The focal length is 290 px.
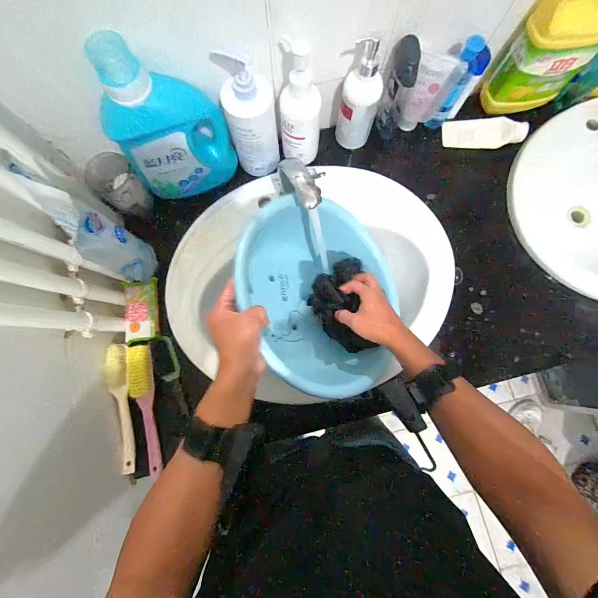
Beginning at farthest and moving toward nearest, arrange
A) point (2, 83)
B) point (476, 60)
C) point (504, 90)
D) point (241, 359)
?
point (504, 90), point (476, 60), point (2, 83), point (241, 359)

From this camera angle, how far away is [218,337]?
1.161ft

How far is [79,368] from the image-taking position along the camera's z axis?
449mm

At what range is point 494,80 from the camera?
0.57 m

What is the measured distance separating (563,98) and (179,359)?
914 mm

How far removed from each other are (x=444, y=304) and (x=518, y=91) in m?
0.44

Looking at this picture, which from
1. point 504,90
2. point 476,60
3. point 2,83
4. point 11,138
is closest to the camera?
point 11,138

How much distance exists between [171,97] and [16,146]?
8.38 inches

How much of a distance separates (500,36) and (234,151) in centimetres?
51.6

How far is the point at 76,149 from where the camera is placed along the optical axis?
20.99 inches

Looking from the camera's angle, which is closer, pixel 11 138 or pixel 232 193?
pixel 11 138

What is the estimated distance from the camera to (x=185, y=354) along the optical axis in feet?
1.77

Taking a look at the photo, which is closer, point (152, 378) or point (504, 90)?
point (152, 378)

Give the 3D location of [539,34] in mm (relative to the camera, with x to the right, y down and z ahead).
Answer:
(386, -425, 471)

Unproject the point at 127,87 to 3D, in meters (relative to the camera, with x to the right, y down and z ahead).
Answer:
(-0.221, -0.273, 0.379)

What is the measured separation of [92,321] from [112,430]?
0.641ft

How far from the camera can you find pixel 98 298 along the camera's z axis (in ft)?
1.61

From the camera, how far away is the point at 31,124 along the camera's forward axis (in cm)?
46.5

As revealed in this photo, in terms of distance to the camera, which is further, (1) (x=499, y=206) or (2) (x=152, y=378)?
(1) (x=499, y=206)

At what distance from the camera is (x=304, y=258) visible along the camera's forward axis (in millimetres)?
611

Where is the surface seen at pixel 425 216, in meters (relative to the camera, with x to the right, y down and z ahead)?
(0.254, -0.165, 0.588)

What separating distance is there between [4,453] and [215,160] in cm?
51.4

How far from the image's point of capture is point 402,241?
0.59 m
